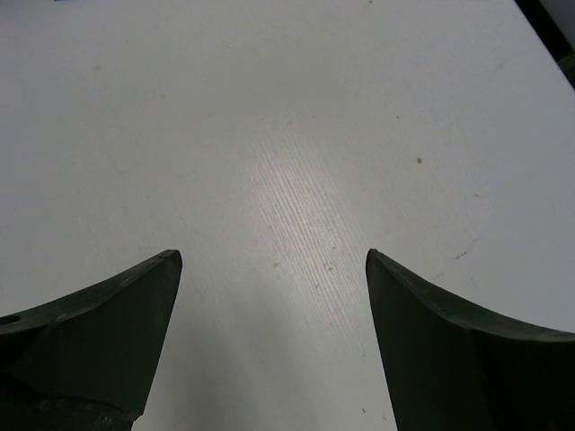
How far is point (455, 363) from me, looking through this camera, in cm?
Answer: It's about 7.3 cm away.
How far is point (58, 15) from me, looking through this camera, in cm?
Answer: It's about 40.3 cm away.
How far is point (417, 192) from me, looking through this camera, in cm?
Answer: It's about 38.6 cm away.
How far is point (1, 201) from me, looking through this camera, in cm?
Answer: It's about 36.1 cm away.
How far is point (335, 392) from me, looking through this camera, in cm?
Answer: It's about 34.4 cm away.
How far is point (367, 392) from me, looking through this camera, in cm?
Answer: It's about 34.5 cm away.
